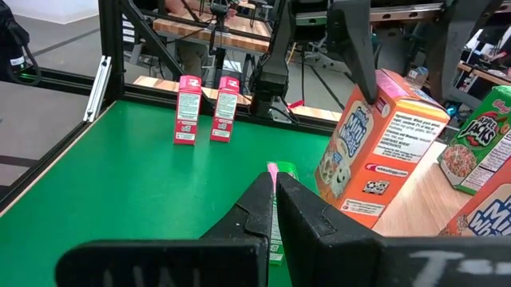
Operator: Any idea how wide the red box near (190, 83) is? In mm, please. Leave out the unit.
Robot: 40
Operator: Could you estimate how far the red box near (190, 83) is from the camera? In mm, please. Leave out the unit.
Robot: 491
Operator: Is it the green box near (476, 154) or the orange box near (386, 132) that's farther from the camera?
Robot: green box
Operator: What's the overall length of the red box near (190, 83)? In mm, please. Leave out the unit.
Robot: 136
